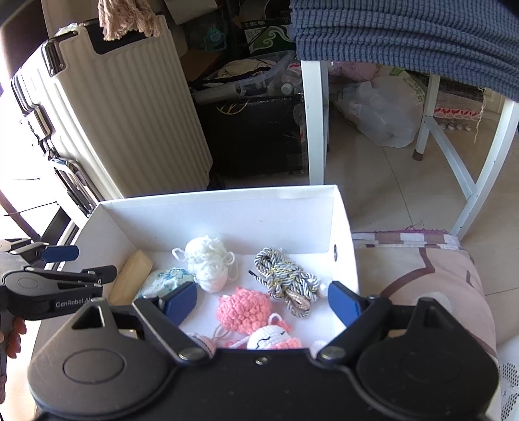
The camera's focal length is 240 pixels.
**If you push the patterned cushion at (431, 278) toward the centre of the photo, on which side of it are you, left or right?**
right

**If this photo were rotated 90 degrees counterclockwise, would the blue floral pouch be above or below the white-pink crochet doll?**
below

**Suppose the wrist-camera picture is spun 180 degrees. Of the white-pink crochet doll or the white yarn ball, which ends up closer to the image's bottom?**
the white yarn ball

